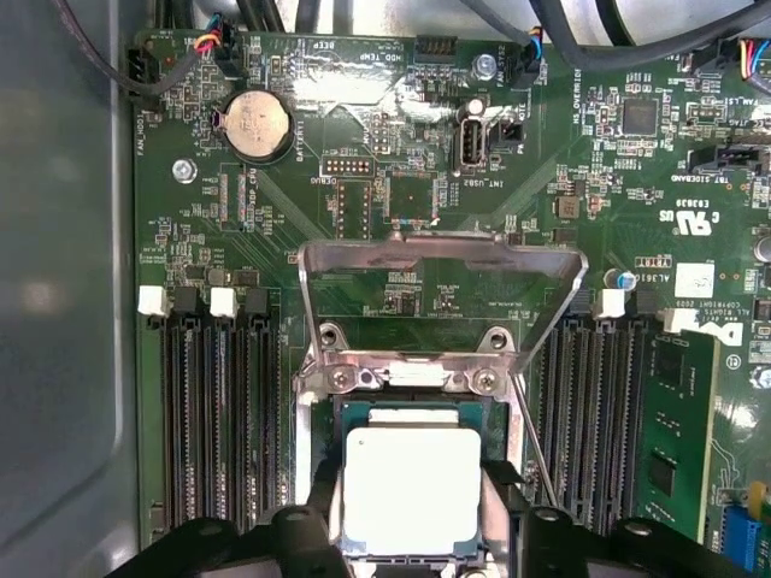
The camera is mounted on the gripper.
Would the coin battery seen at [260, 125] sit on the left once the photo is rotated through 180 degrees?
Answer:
no
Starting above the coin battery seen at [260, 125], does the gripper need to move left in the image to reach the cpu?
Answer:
no
